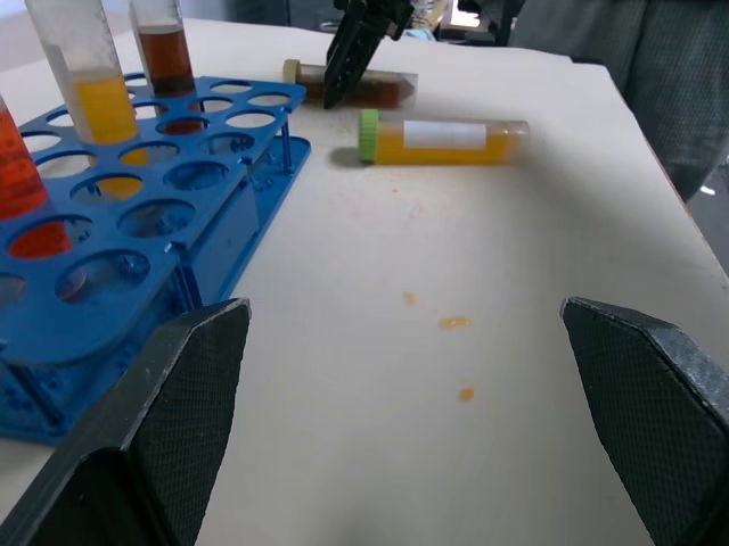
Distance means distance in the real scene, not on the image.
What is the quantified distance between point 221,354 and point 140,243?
0.320 ft

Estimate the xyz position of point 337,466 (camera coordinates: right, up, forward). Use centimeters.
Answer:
(-0.9, -6.2, 14.4)

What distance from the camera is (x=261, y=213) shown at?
0.257 metres

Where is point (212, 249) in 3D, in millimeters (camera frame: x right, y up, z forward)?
(-63, 10, 185)

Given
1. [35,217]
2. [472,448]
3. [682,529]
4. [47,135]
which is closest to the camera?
[682,529]

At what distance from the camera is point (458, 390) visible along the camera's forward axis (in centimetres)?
16.9

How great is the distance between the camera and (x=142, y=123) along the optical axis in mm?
253

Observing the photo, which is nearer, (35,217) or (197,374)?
(197,374)

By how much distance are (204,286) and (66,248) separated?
61 mm

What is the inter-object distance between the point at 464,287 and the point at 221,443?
0.509 feet

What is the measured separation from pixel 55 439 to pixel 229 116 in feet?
0.617

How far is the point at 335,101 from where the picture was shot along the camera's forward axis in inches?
15.00

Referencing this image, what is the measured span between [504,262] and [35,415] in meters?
0.208

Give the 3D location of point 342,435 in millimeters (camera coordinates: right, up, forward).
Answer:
(-8, -55, 153)

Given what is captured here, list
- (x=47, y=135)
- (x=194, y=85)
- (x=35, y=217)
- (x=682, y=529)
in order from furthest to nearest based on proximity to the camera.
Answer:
1. (x=194, y=85)
2. (x=47, y=135)
3. (x=35, y=217)
4. (x=682, y=529)

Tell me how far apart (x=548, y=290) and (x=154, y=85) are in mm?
263

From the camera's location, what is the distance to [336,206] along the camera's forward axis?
272 millimetres

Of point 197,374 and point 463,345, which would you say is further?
point 463,345

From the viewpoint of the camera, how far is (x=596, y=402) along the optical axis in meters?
0.087

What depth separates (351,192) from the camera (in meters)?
0.285

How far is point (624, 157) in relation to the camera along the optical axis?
345mm

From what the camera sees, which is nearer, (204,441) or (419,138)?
(204,441)

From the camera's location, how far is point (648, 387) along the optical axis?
7.0cm
